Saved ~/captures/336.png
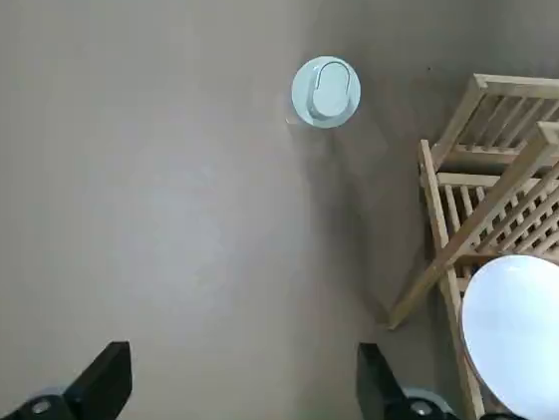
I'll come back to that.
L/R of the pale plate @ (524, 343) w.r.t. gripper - right
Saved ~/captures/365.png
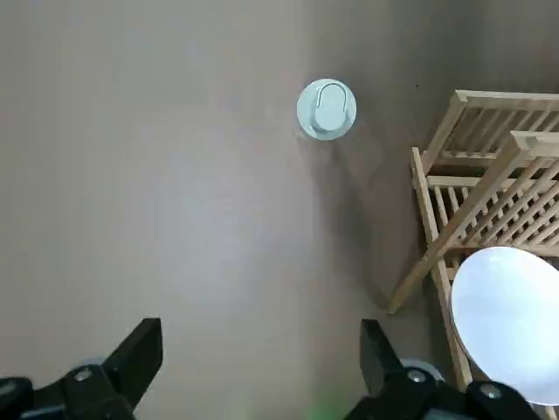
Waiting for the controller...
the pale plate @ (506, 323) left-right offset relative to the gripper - right: 29cm
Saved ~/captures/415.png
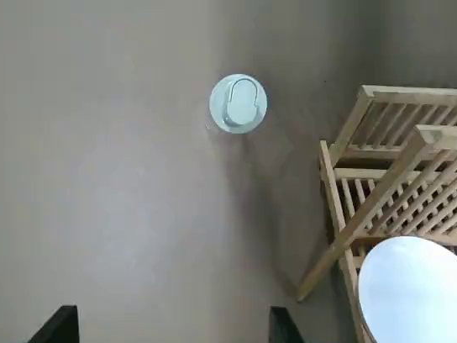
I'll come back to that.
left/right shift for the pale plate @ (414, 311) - right: 30cm
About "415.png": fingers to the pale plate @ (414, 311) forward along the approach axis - 26cm
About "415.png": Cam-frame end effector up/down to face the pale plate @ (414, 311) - down
